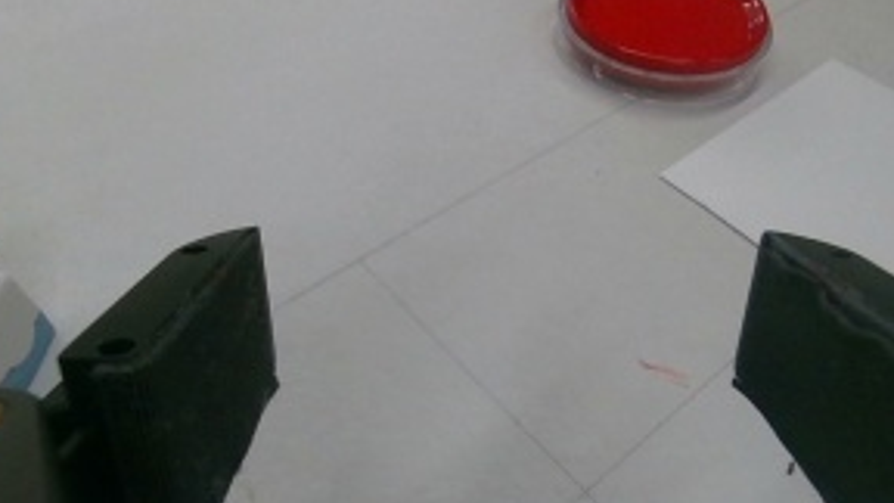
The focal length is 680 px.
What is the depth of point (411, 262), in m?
0.20
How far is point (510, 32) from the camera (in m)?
0.26
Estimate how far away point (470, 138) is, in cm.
22.8
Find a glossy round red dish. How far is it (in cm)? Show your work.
Location: (665, 23)
Endpoints: (566, 26), (771, 26)
Size in pixels = 771 − 566 = 205 px
Actual size ≈ 7.6 cm
Distance = focal length × actual size / size in pixels = 680 × 7.6 / 205 = 25.2 cm
